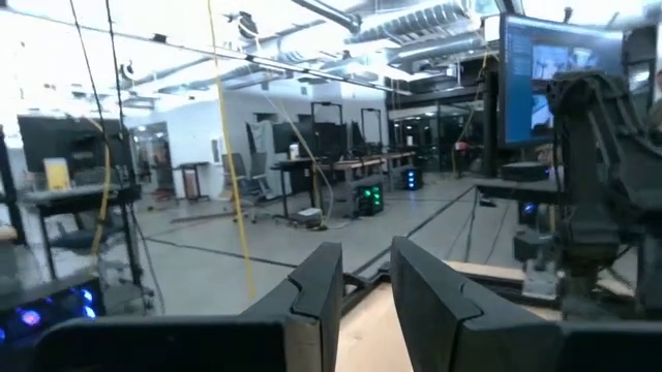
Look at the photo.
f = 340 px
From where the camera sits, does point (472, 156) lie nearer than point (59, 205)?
nope
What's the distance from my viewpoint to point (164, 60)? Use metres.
5.46 m
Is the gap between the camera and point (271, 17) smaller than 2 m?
nope
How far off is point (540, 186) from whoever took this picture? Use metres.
1.04 m
